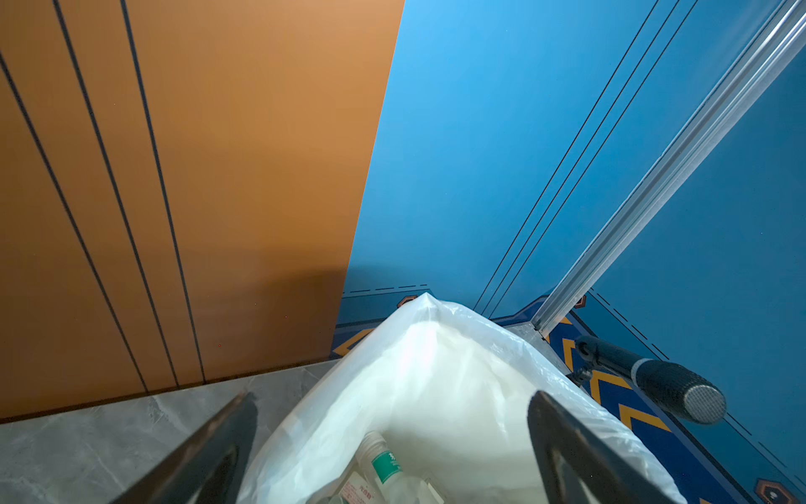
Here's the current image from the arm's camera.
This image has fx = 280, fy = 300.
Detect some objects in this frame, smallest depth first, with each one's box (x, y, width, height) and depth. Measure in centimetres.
- black microphone: [576, 336, 151, 88]; 26.2 cm
- white plastic trash bag: [239, 294, 446, 210]; 31.6 cm

